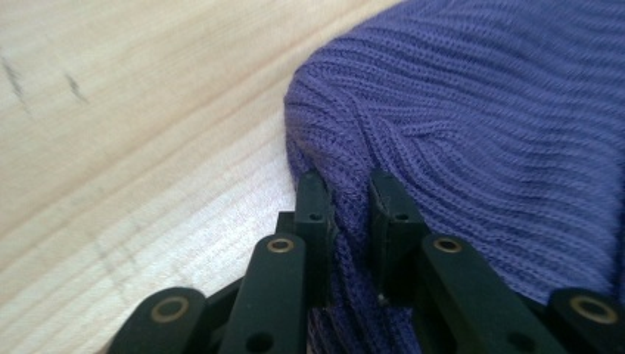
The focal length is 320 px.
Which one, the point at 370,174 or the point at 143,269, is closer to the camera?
the point at 370,174

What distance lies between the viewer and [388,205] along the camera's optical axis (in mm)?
82

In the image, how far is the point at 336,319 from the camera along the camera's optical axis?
0.090 meters

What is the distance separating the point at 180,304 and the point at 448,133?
0.351 feet

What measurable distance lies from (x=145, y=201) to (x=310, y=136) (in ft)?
0.242

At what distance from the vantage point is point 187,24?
0.148 m

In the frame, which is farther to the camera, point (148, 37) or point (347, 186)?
point (148, 37)

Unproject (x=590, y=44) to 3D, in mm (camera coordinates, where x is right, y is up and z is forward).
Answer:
(128, 61, 147)

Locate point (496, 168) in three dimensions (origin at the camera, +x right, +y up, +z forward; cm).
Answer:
(7.0, 0.3, 12.2)

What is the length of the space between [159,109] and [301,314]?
11.9 cm

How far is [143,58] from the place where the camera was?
0.471 ft

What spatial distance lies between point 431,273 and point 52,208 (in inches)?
5.60

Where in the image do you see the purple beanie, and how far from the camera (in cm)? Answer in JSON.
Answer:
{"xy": [488, 124], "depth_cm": 13.2}

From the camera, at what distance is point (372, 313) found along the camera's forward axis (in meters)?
0.090

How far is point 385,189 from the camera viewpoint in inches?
3.54

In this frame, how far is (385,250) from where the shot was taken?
7.9cm

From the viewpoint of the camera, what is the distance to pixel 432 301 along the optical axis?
0.220 ft

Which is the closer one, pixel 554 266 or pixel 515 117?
pixel 554 266
